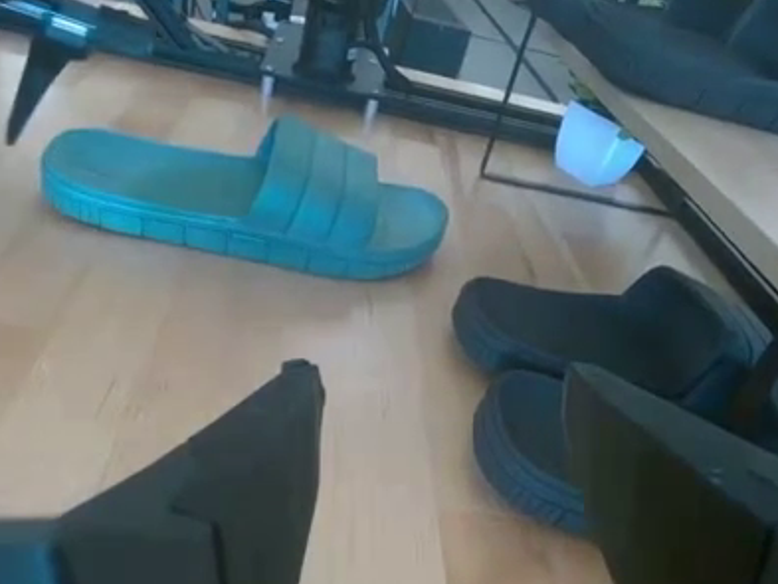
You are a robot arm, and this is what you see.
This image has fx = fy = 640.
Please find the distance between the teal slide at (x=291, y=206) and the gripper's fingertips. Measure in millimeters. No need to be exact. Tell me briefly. Estimated at 297 millimetres.
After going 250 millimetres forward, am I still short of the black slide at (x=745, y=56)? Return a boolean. true
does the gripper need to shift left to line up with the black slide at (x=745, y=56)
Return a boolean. false
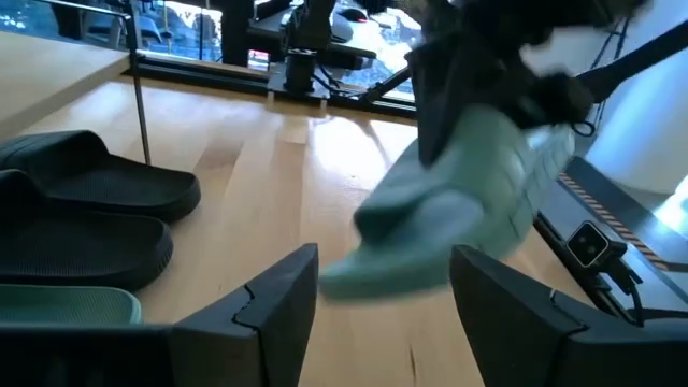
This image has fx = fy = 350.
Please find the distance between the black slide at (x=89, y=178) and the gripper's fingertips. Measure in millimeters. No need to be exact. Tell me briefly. Estimated at 372 millimetres.
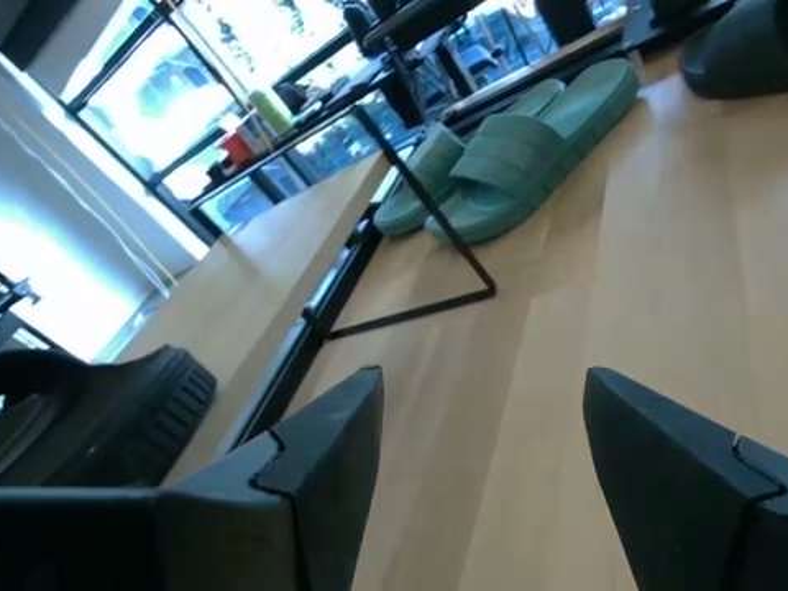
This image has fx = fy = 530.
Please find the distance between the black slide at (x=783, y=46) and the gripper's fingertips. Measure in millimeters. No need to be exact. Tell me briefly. Estimated at 412 millimetres.
